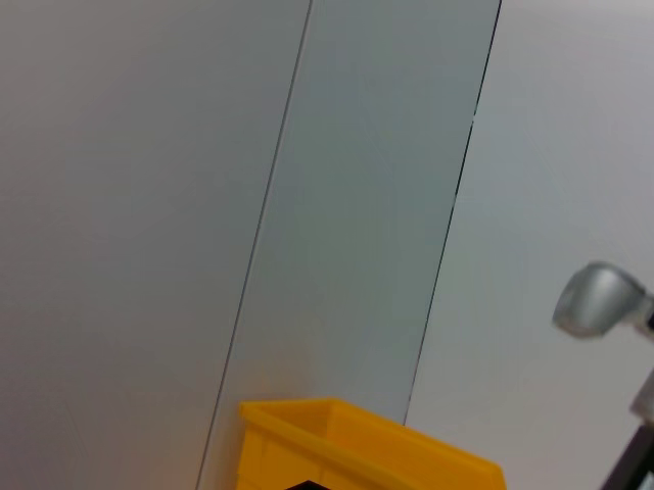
closer to viewer the point at (x=17, y=287) vs the point at (x=213, y=28):
the point at (x=17, y=287)
nearer to lens (the point at (x=136, y=216) / the point at (x=71, y=81)):
the point at (x=71, y=81)
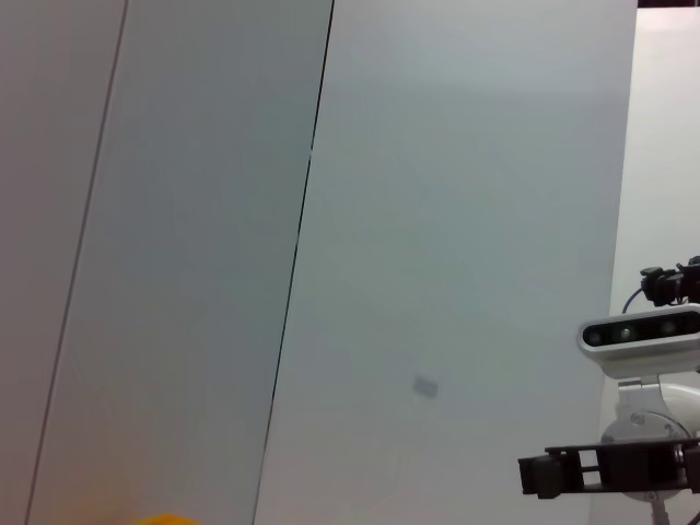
closer to viewer the point at (x=558, y=76) vs the point at (x=211, y=372):
the point at (x=211, y=372)
nearer to lens (the point at (x=249, y=376) / the point at (x=128, y=249)):
the point at (x=128, y=249)
